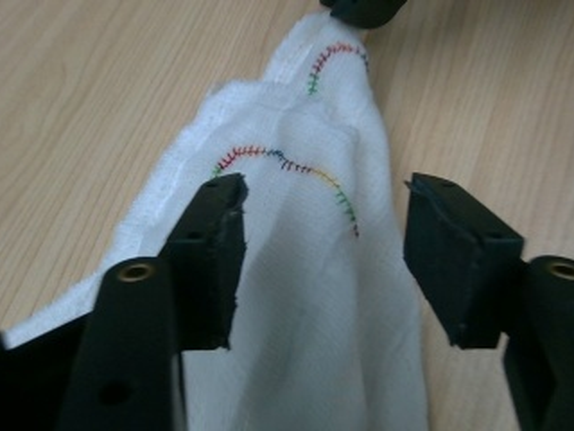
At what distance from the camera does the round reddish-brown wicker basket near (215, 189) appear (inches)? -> Not in view
depth from camera for the cloth near (314, 270)
Answer in inches. -> 3.6 inches
How far off is the surface at (52, 88) from whoever took this picture (inches)? -> 7.5 inches
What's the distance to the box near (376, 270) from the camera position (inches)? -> Not in the image
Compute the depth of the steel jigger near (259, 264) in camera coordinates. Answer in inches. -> No steel jigger visible
